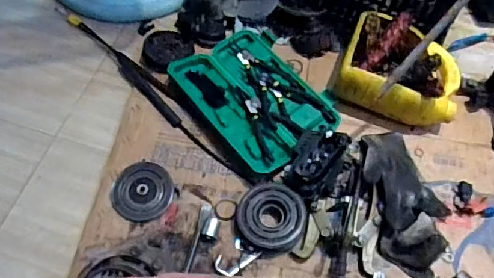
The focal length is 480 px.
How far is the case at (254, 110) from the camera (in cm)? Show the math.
Opposite edges: (192, 55), (285, 164)
Actual size ≈ 27.3 cm
Size in the image = √((285 − 192)² + (164 − 55)²) = 143 px
Depth = focal length × actual size / size in the image = 480 × 27.3 / 143 = 91.6 cm
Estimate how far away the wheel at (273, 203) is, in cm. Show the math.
Opposite edges: (234, 218), (306, 218)
Actual size ≈ 11.8 cm
Size in the image = 306 − 234 = 72 px
Depth = focal length × actual size / size in the image = 480 × 11.8 / 72 = 78.7 cm
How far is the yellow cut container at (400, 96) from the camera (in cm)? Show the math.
Opposite edges: (341, 60), (457, 107)
Actual size ≈ 23.1 cm
Size in the image = √((457 − 341)² + (107 − 60)²) = 125 px
Depth = focal length × actual size / size in the image = 480 × 23.1 / 125 = 88.7 cm
